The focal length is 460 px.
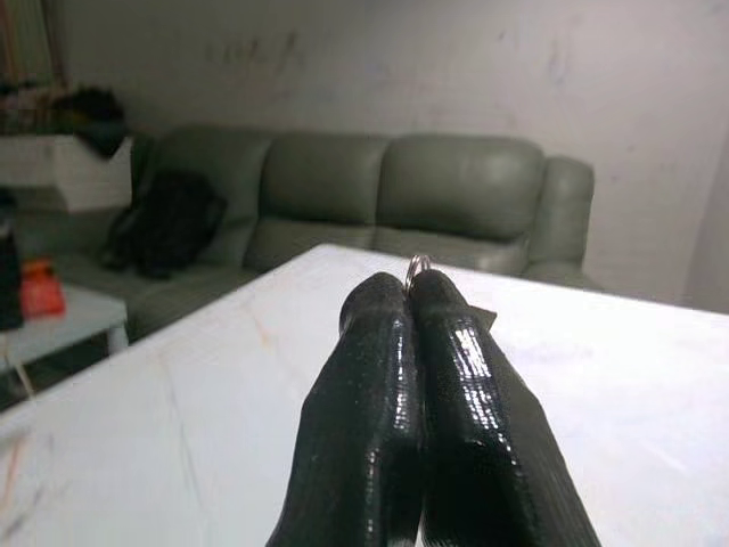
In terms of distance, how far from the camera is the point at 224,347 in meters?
0.495

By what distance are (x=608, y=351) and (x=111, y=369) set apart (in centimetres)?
54.0

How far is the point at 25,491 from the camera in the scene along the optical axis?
0.301m

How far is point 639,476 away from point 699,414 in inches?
5.45

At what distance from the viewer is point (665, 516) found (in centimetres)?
31.1

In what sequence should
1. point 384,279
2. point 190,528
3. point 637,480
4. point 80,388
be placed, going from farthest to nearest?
point 80,388 → point 637,480 → point 190,528 → point 384,279

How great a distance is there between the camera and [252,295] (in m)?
0.642

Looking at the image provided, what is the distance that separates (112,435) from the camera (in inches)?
13.94

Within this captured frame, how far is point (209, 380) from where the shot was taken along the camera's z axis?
43.4cm

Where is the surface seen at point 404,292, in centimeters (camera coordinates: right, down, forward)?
(0.9, 0.5, 9.4)

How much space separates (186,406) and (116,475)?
8.3 centimetres

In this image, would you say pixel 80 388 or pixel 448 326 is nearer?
pixel 448 326

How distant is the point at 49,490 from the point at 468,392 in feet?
1.139

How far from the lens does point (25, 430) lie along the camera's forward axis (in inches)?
14.02

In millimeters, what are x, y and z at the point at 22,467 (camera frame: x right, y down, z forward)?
(-232, 137, 321)

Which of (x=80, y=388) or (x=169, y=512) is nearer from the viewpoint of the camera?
(x=169, y=512)

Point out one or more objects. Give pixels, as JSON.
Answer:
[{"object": "dark bag", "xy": [172, 222]}]

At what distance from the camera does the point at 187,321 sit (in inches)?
21.64
